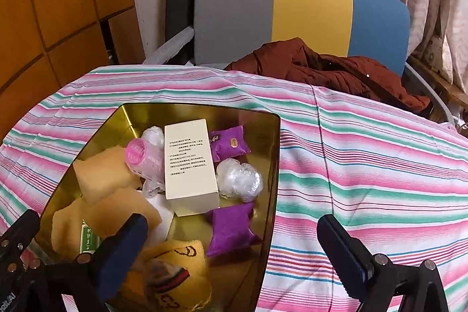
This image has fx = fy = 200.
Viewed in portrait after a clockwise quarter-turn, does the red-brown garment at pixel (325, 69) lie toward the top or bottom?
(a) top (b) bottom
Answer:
b
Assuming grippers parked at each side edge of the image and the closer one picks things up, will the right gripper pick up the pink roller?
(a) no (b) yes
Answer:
a
